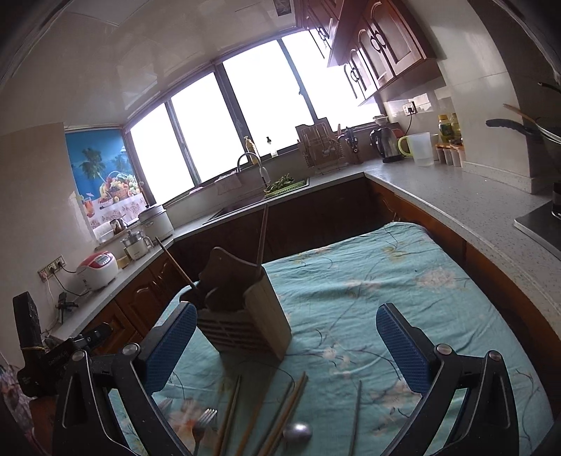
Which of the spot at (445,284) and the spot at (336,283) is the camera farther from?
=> Probably the spot at (336,283).
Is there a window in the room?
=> Yes, above the counter.
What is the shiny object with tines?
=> It is a metal fork.
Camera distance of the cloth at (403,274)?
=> It's 37 cm away.
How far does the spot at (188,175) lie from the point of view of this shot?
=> Depth: 209 cm.
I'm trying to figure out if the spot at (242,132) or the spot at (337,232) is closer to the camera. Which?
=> The spot at (337,232) is nearer the lens.
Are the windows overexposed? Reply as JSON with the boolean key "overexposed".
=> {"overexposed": true}
